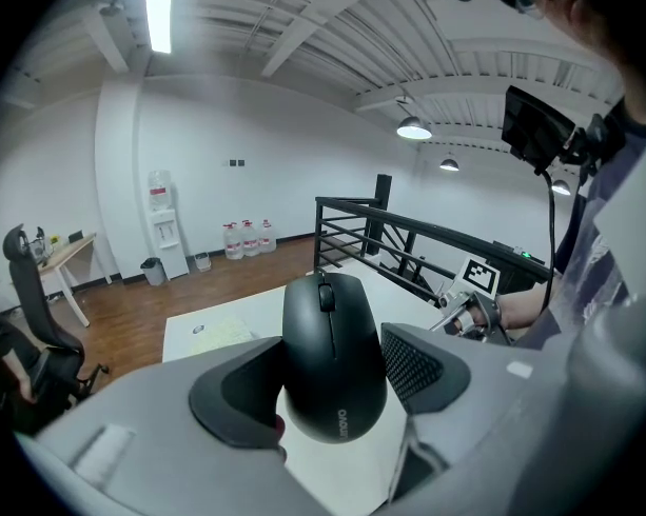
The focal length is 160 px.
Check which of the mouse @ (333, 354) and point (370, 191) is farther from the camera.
point (370, 191)

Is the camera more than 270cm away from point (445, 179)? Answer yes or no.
yes

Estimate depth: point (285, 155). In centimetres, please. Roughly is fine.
roughly 224cm

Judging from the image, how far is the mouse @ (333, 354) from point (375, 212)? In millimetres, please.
roughly 1037mm

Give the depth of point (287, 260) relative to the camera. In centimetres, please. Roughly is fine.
roughly 233cm

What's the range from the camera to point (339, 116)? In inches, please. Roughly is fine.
roughly 95in

